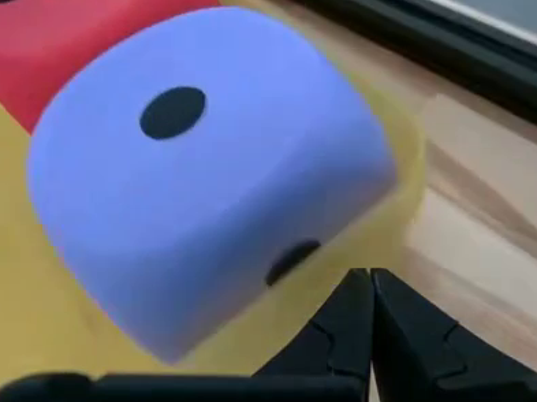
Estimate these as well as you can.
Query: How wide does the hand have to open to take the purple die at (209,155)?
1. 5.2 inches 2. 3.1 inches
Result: 2
